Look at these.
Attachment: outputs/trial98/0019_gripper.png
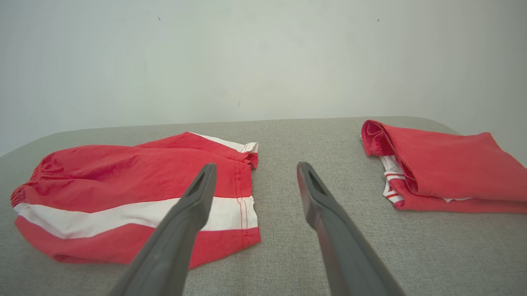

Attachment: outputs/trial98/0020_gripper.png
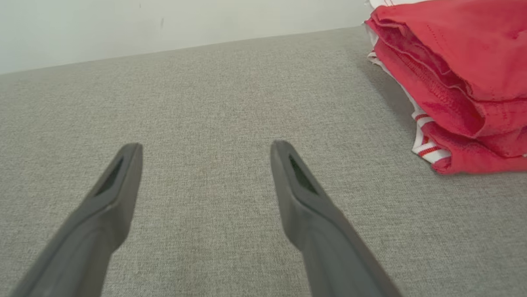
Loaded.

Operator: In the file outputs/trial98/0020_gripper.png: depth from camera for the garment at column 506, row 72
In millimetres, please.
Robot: 206 millimetres.
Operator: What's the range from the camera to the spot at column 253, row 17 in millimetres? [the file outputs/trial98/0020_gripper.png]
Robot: 589 millimetres.
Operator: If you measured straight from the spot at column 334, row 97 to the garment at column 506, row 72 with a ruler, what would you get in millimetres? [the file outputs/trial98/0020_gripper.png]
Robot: 115 millimetres.
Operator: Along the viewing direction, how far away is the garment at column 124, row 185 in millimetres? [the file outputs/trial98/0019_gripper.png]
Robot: 232 millimetres.
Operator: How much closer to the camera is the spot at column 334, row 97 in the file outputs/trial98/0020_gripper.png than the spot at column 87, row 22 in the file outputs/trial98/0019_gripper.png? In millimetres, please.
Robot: 259 millimetres.
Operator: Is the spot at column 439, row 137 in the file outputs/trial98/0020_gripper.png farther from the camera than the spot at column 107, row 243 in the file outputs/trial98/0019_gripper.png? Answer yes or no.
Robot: Yes.
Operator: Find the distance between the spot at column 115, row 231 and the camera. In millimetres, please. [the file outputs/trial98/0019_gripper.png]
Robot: 188 millimetres.
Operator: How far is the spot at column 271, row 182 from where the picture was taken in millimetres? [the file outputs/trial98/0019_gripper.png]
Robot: 265 millimetres.
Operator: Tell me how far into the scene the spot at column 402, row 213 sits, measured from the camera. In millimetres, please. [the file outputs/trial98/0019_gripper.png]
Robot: 216 millimetres.
